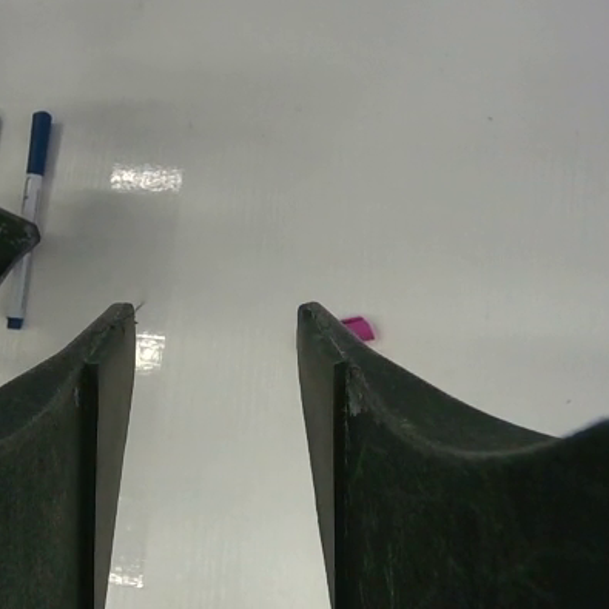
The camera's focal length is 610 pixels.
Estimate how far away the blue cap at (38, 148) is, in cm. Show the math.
True span ≈ 4.1 cm
Edges: (35, 172), (43, 111)
Span in the image = √((43 - 35)² + (172 - 111)²) = 62 px
Distance from the camera = focal length × true span / span in the image = 610 × 4.1 / 62 = 40.3 cm
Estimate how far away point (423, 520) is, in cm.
5.7
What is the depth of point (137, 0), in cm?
40.8
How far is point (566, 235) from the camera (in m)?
0.335
